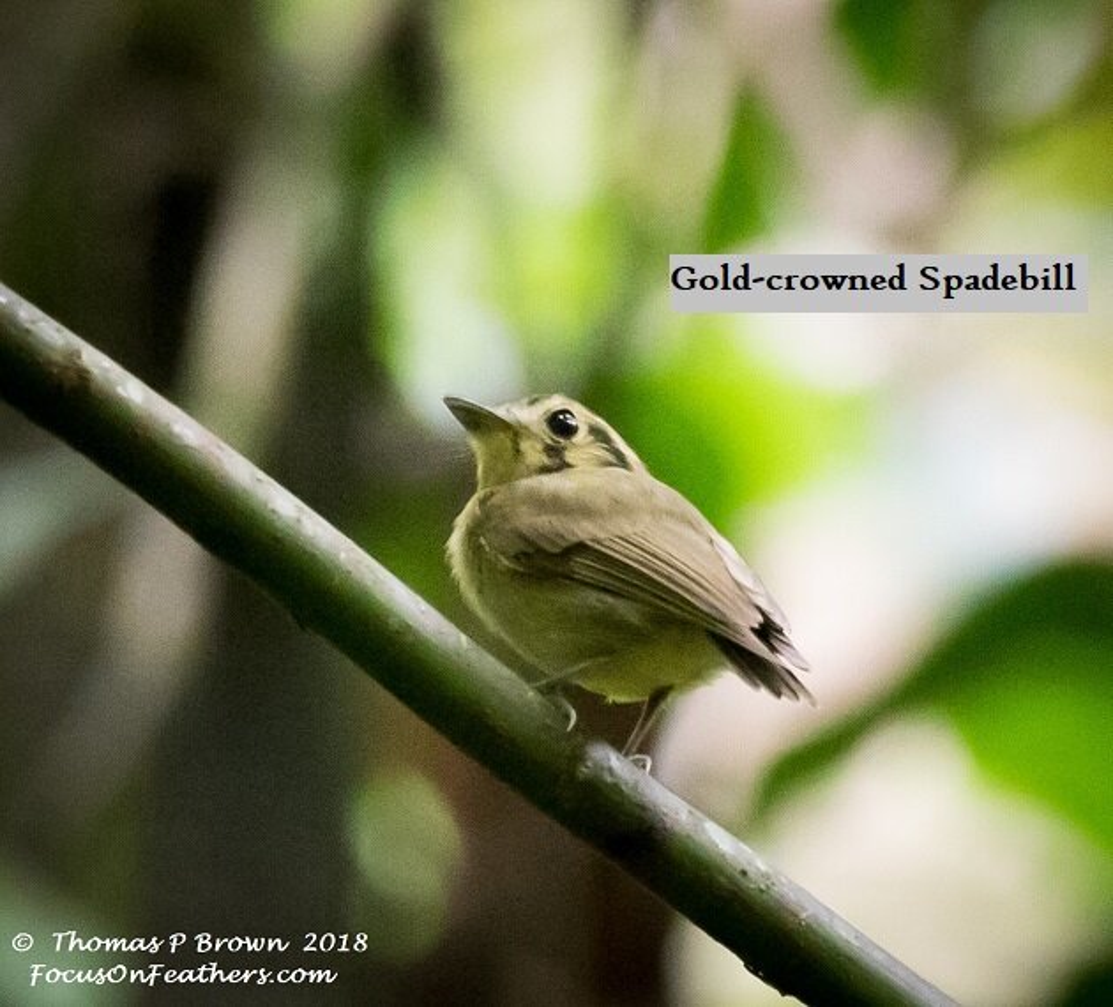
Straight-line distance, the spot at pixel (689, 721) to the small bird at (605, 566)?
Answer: 61 mm
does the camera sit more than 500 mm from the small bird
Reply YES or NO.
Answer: NO
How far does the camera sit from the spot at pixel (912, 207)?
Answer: 422 mm
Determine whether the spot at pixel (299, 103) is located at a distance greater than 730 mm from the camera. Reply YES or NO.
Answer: NO
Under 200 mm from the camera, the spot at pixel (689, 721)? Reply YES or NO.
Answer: NO
